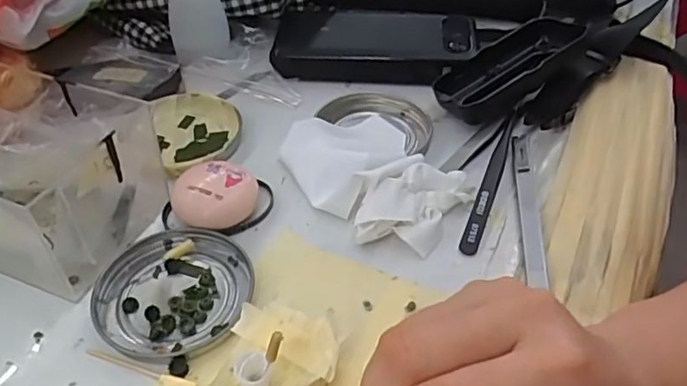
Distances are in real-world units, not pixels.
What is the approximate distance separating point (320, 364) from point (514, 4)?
40.6 centimetres

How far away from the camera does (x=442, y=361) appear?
183 millimetres

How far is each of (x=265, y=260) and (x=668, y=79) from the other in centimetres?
34.6

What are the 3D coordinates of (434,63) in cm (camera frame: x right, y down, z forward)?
(6.7, -9.5, 43.6)

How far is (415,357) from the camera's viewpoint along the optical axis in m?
0.185

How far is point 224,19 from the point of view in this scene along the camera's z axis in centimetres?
47.0

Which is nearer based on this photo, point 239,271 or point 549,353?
point 549,353

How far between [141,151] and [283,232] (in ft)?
0.307

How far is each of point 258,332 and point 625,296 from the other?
0.190m

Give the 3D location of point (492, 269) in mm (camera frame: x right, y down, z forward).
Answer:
(81, 42, 323)

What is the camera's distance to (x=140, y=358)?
11.15 inches

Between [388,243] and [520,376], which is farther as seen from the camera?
[388,243]

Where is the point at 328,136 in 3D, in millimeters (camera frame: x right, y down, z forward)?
(-10, -36, 387)

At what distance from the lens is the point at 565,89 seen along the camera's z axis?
42.1 cm

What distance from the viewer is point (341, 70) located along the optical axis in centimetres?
44.9

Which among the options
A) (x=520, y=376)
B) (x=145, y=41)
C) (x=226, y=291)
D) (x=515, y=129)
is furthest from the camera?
(x=145, y=41)

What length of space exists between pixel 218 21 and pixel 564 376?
1.268 feet

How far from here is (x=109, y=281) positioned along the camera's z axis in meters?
0.315

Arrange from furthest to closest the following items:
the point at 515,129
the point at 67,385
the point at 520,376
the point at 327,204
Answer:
the point at 515,129 > the point at 327,204 > the point at 67,385 > the point at 520,376

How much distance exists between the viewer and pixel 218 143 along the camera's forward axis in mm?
403

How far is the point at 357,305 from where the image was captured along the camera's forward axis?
305mm

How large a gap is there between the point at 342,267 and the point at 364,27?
22.4cm

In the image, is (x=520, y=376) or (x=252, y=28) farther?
(x=252, y=28)
